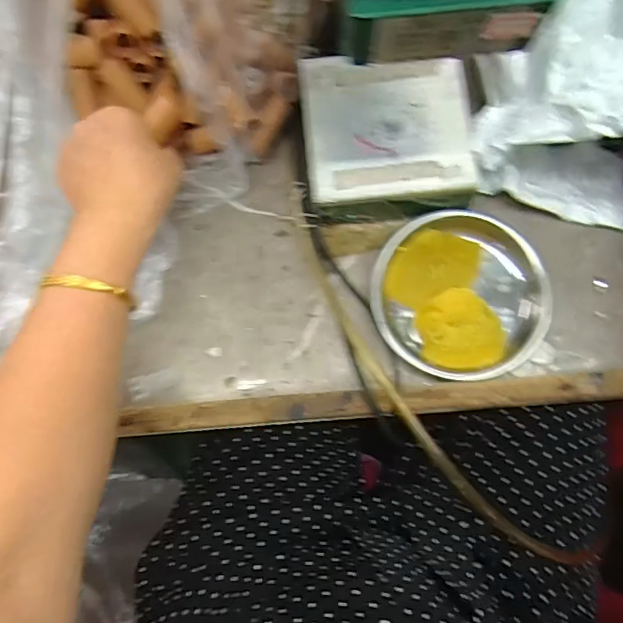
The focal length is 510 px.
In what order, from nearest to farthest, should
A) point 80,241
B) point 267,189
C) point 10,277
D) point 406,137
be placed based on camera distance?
point 80,241, point 10,277, point 406,137, point 267,189

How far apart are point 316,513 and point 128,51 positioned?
1.381 ft

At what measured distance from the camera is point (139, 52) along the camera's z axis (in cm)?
41.6

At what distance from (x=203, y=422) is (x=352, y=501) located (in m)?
0.183

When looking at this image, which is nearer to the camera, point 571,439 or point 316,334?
point 316,334

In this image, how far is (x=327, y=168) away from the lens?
1.268 ft

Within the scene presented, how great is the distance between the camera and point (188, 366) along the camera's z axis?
0.400 metres

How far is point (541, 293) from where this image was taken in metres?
0.392

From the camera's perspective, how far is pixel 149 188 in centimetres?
33.6

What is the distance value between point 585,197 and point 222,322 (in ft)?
1.024

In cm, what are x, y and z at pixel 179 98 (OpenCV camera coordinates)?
(-10.9, -17.7, 42.7)

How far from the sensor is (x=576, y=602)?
425 mm

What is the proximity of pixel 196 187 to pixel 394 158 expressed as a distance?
163 mm

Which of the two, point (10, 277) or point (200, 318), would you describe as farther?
point (200, 318)

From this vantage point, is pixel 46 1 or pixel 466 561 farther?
pixel 466 561

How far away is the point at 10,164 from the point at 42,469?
24.5cm

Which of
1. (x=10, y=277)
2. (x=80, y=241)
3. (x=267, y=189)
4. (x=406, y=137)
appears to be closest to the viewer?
(x=80, y=241)

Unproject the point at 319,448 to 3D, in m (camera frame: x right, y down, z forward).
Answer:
(0.008, 0.136, 0.511)

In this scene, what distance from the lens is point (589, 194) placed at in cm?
42.4

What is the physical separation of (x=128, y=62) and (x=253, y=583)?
42.3 centimetres

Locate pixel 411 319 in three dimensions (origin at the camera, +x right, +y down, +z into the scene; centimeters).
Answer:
(8.0, 0.6, 40.9)

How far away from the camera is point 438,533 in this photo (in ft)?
1.432

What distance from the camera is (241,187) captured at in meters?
0.422
